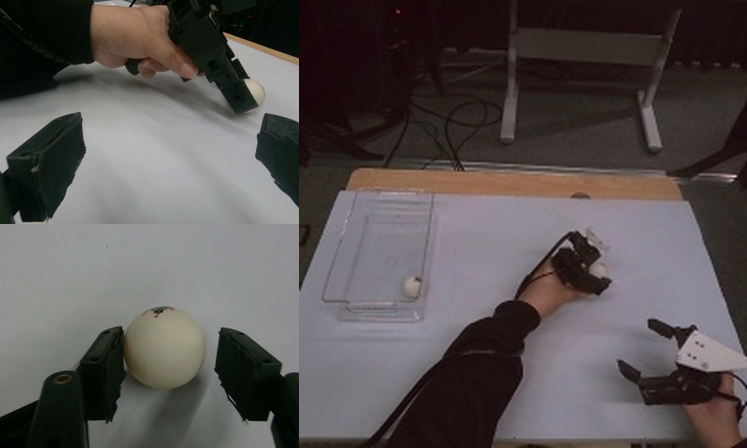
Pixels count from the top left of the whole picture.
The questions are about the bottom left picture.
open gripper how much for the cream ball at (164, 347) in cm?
3.3 cm
